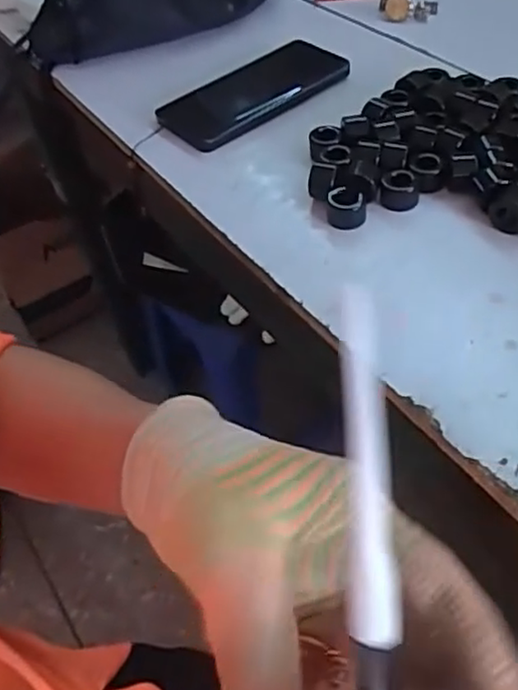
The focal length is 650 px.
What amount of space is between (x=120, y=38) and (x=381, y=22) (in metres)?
0.264

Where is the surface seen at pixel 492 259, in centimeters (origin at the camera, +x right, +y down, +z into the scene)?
(14.5, -5.4, 39.6)

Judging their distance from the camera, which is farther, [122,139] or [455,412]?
[122,139]

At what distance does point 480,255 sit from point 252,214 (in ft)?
0.506

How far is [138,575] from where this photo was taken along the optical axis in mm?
1076

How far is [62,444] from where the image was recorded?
13.52 inches

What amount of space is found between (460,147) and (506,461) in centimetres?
23.1

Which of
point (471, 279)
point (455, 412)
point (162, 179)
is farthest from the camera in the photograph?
point (162, 179)

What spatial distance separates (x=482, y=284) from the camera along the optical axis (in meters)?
0.383

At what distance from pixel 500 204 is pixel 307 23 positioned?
368 mm

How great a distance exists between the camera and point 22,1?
29.22 inches

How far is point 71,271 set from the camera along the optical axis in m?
1.261

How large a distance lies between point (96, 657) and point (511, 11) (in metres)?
0.817

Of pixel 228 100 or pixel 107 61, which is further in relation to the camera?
pixel 107 61

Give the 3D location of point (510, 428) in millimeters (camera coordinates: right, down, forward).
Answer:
(123, 39, 324)

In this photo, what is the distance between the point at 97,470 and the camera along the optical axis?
33.4 centimetres

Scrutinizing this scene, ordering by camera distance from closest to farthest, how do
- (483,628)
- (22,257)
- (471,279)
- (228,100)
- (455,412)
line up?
(483,628), (455,412), (471,279), (228,100), (22,257)

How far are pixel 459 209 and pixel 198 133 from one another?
22.2cm

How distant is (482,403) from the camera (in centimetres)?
33.4

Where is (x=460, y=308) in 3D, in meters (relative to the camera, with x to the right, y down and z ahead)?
(0.116, -0.022, 0.373)

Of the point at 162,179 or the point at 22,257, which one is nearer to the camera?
the point at 162,179

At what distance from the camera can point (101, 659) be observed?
46.6cm

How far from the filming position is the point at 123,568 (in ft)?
3.545
